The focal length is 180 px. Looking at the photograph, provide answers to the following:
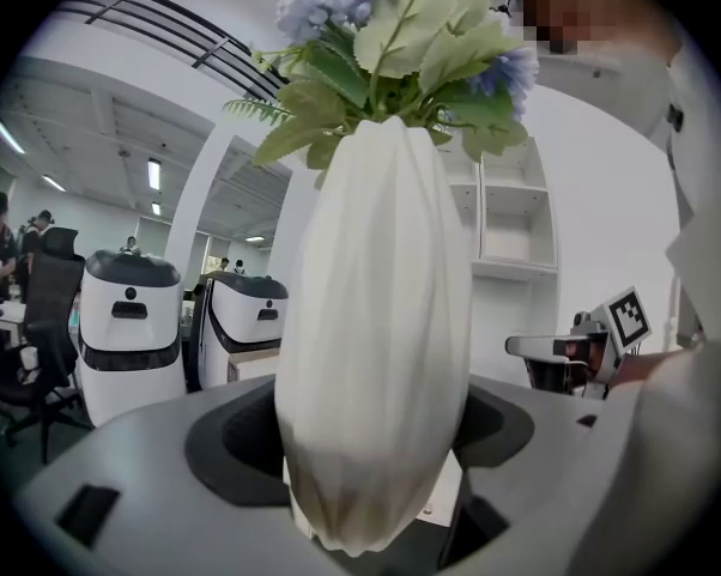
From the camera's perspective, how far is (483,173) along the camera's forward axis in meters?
0.573

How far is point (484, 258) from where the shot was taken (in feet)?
1.799

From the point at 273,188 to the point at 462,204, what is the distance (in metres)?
2.685

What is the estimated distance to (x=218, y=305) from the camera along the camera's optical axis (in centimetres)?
94.8

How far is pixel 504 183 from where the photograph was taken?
20.81 inches

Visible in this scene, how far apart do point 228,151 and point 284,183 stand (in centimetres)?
86.7

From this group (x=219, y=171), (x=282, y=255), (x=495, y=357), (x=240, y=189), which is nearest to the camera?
(x=495, y=357)

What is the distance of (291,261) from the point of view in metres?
1.530

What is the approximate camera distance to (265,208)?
317.3 centimetres

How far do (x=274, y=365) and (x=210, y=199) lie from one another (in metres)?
3.945

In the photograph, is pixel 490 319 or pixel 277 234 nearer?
pixel 490 319

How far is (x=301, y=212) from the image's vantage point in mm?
1545

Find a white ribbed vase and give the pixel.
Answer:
[377,331]

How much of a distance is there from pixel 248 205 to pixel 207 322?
3091 millimetres

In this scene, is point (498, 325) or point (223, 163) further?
point (223, 163)

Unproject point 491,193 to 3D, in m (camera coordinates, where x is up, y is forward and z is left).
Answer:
(0.390, 0.595, -0.538)

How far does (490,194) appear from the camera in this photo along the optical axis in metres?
0.604

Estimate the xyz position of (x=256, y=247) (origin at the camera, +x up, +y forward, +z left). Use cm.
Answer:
(125.2, 505.7, 318.2)
